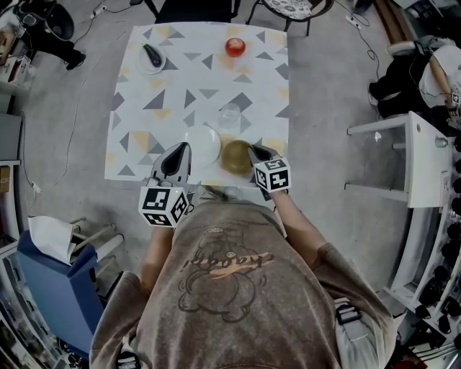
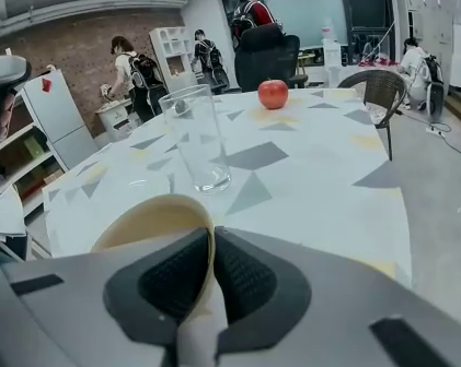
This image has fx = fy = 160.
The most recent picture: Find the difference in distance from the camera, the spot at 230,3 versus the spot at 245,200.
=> 2.225m.
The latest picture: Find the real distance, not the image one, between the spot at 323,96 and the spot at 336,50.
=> 2.968m.
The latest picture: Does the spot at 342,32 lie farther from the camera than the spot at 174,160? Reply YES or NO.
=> YES.
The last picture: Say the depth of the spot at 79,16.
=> 1.146m.
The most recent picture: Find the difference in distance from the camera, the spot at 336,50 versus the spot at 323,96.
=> 1.614m.
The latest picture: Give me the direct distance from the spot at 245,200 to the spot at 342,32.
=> 4.029m.
